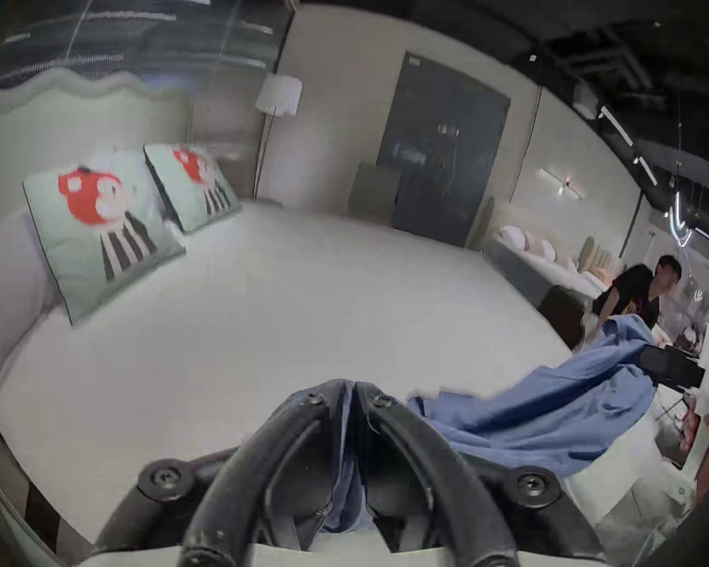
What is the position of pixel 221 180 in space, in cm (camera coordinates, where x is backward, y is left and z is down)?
(-93.4, 60.2, -46.7)

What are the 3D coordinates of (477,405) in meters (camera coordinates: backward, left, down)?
(-0.385, -0.232, 0.230)

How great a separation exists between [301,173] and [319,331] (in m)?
2.557

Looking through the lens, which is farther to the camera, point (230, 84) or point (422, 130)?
point (422, 130)

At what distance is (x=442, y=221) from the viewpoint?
2929 mm

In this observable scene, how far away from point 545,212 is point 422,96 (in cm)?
238.8

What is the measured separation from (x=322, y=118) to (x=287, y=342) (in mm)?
2700

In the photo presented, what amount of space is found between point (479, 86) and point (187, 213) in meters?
3.268

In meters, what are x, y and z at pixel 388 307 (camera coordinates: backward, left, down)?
(-0.648, -0.092, 0.064)

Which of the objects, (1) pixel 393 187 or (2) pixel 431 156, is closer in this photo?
(1) pixel 393 187

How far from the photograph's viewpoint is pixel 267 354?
16.30 inches

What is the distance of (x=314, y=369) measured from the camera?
413 millimetres

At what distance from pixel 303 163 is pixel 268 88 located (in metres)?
1.079

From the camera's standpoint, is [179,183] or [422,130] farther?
[422,130]

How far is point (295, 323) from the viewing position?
1.662ft

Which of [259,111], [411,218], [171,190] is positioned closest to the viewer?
[171,190]

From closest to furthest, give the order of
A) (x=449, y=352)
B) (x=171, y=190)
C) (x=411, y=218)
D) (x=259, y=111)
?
1. (x=449, y=352)
2. (x=171, y=190)
3. (x=259, y=111)
4. (x=411, y=218)

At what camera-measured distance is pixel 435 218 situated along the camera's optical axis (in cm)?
291.5

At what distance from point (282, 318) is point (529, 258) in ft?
8.508

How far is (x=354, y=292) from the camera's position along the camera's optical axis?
67.6cm

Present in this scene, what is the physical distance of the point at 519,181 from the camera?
2.599 meters

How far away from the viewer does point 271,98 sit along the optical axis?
1530 millimetres

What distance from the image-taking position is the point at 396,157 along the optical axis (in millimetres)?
2551
